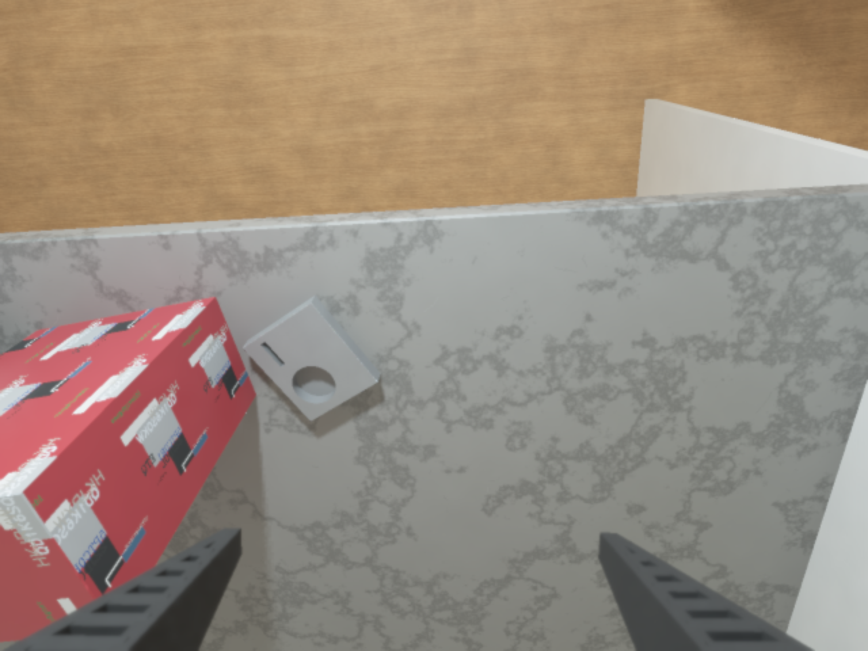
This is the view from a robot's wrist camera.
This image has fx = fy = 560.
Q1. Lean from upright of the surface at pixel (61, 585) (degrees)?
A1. 90 degrees

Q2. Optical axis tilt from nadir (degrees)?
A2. 26 degrees

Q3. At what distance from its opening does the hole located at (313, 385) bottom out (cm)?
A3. 1.2 centimeters

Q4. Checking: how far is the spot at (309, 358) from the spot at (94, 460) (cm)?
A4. 20.0 centimeters

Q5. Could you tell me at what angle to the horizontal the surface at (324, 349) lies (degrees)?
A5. 0 degrees

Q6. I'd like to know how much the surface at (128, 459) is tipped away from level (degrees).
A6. 90 degrees

